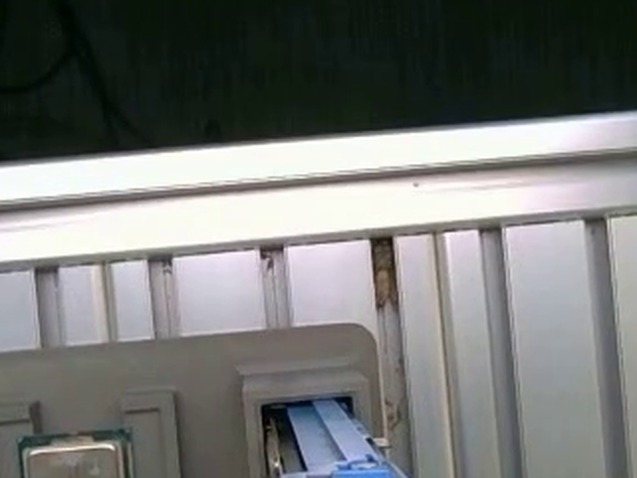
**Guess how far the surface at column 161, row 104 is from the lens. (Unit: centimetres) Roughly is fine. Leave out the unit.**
111

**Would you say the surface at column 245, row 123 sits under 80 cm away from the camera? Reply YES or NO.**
NO

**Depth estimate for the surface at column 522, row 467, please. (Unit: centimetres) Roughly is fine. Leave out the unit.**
28

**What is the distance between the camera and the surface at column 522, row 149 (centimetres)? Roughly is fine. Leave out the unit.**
29

